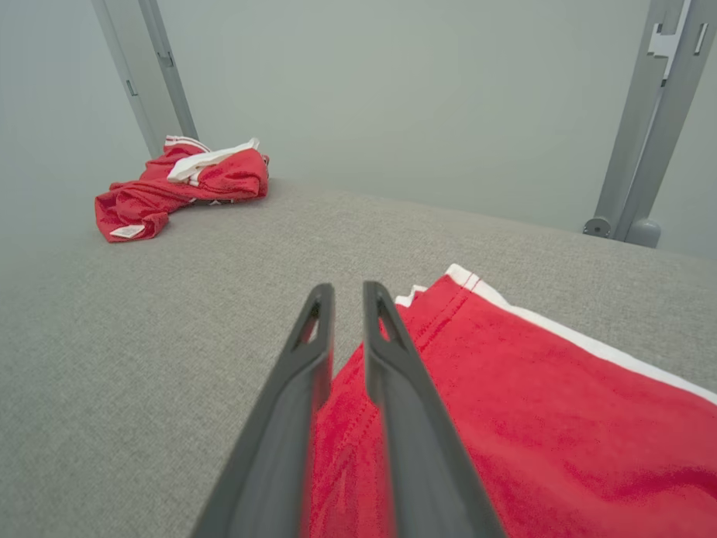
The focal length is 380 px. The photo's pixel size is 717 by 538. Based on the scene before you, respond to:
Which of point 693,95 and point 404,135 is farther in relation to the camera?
point 404,135

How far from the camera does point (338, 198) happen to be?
431mm

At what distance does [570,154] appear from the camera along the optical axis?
0.478 meters

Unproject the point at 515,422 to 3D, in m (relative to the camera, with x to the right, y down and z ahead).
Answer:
(0.066, 0.065, 0.166)

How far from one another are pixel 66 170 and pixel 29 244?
156mm

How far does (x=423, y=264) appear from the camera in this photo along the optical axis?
0.305 m

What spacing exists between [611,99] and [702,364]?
1.111 ft

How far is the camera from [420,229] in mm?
357

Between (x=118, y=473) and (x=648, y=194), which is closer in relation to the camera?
(x=118, y=473)

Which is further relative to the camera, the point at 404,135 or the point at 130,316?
the point at 404,135

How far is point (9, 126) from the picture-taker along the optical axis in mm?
596

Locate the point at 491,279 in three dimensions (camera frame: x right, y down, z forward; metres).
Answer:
(0.095, 0.008, 0.282)

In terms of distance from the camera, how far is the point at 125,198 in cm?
40.6

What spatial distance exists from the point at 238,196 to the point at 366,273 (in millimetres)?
204

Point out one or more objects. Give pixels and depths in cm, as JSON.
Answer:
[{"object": "folded garment", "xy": [536, 405], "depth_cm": 17.0}]

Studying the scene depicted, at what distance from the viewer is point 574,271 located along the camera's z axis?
28.7cm

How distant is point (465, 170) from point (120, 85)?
70.4 centimetres

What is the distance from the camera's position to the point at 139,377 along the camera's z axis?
0.238m
